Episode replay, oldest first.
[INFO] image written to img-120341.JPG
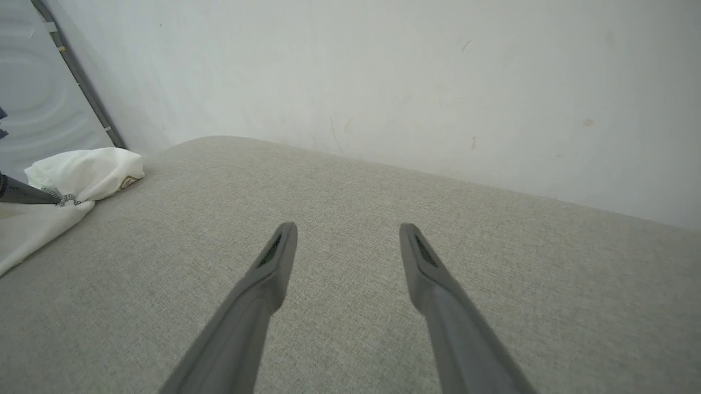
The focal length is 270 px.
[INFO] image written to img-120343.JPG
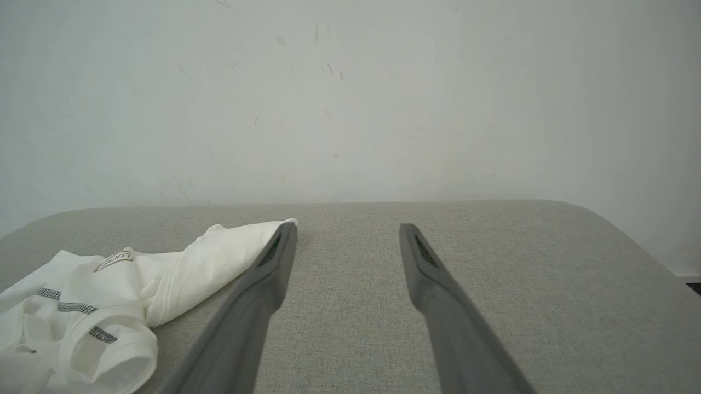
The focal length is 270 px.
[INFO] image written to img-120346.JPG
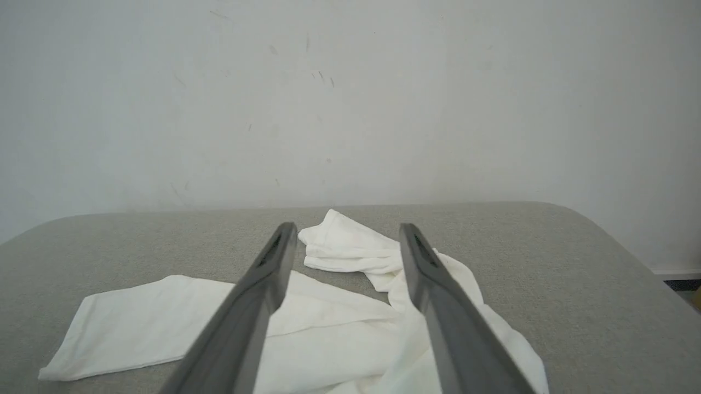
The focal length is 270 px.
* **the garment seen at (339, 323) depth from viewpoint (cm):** 23.8
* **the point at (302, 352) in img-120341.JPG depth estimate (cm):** 14.8
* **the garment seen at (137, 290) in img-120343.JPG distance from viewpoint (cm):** 26.2
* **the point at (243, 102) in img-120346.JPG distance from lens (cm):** 52.5
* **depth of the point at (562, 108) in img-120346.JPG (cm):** 47.6
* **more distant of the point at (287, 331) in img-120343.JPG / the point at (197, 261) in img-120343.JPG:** point at (197, 261) in img-120343.JPG
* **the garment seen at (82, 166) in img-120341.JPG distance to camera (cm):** 31.8
